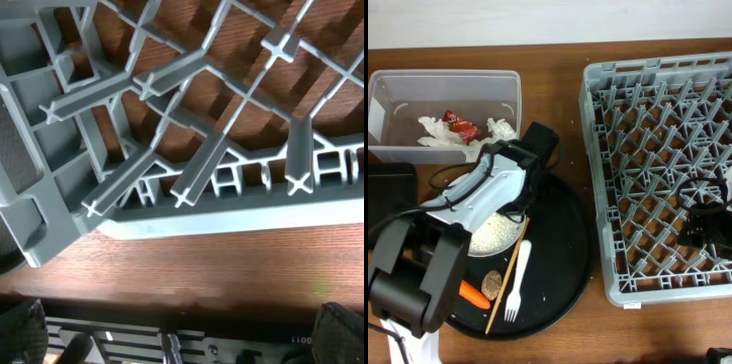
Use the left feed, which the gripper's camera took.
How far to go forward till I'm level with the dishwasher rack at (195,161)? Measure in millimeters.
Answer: 108
